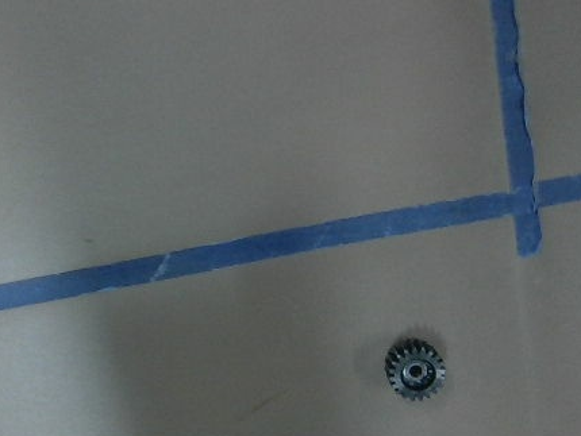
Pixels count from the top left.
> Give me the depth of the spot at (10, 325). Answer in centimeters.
around 24 centimeters
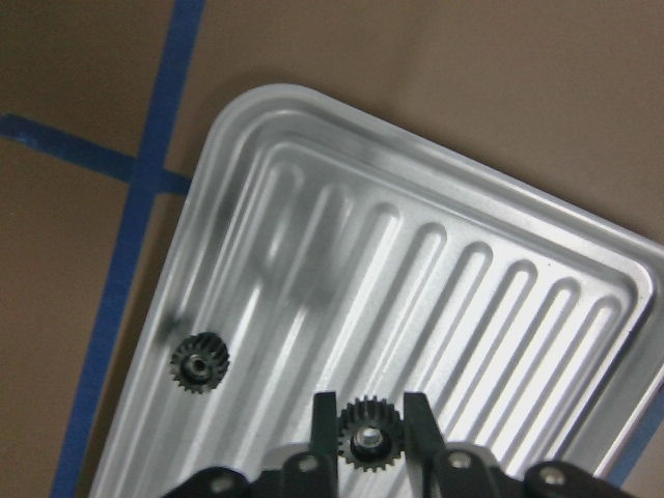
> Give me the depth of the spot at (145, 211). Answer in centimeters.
around 19 centimeters
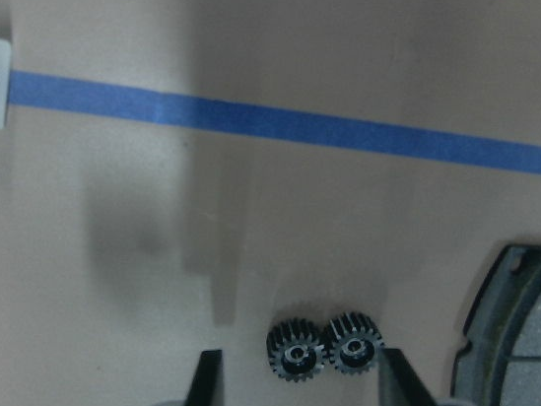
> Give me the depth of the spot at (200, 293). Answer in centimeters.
around 17 centimeters
